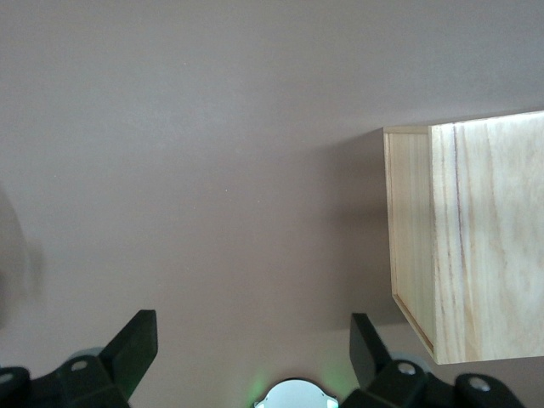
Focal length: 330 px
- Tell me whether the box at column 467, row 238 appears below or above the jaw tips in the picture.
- above
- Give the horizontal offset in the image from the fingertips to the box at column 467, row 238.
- right 26.6 centimetres
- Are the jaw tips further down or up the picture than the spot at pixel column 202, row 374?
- up
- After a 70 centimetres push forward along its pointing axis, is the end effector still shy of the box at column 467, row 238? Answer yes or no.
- no
